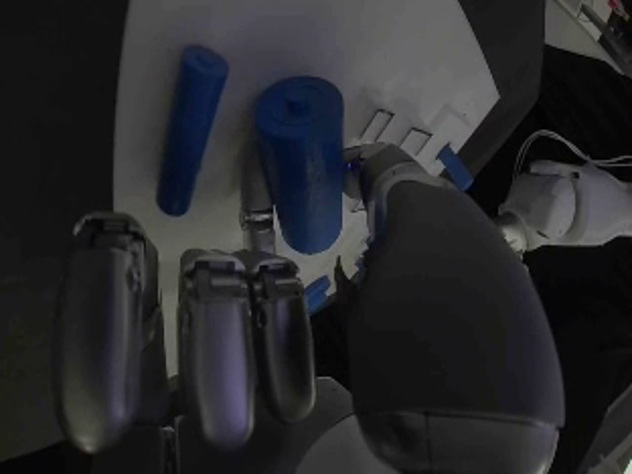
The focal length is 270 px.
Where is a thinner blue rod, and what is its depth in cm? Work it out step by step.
Location: (191, 130)
Opposite edges: (167, 213), (208, 50)
Size in the image = √((208 − 167)² + (213 − 50)²) = 168 px
True size ≈ 5.1 cm
Distance = focal length × true size / size in the image = 270 × 5.1 / 168 = 8.2 cm
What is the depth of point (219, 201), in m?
0.12
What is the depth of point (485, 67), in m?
0.21
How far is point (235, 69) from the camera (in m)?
0.09
